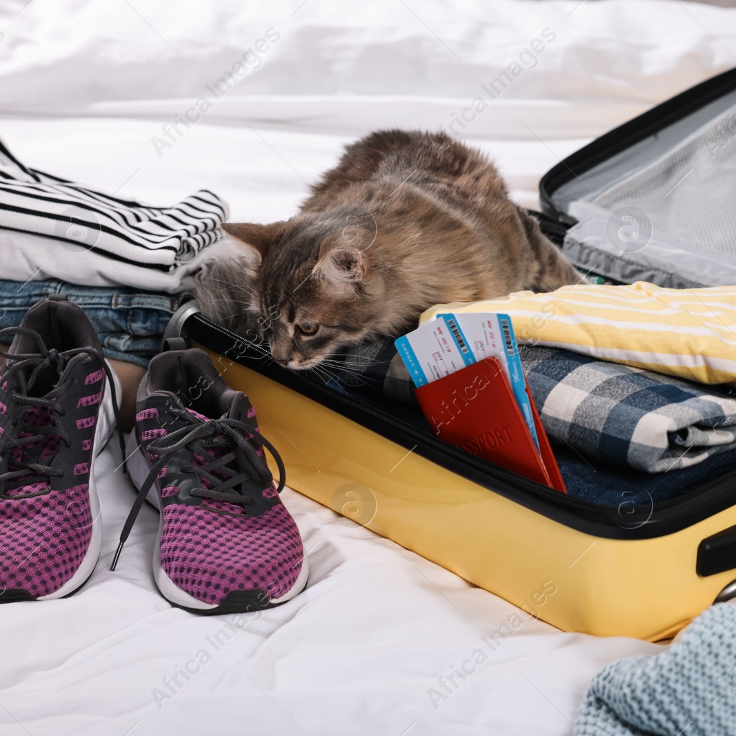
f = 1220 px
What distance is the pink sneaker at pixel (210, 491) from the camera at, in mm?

About 836 mm

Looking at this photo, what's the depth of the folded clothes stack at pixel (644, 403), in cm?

About 80.7 cm

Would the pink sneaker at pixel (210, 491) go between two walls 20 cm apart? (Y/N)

Y

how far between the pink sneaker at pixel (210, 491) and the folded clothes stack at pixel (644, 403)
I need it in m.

About 0.301 m

